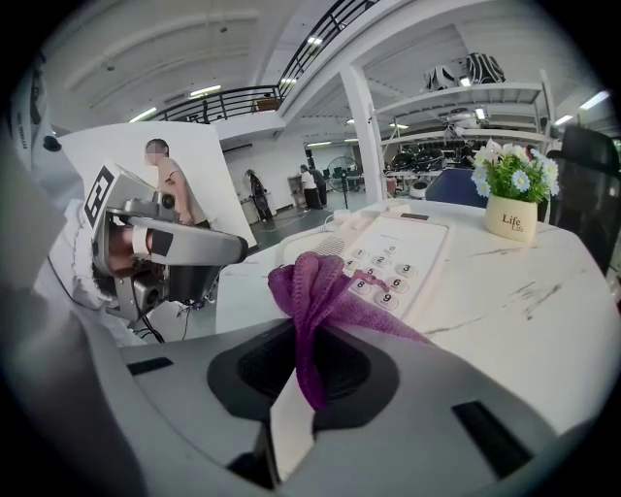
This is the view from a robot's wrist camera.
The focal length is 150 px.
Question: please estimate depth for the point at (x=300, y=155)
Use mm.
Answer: 4592 mm

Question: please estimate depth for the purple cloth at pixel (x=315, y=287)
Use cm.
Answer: 10.1 cm

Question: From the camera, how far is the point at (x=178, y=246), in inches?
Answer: 3.5 in

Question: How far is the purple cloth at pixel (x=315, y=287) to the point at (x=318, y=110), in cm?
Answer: 453.3 cm

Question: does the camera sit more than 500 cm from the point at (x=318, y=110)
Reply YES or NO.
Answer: NO

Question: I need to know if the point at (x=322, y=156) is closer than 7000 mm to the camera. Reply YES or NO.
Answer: YES

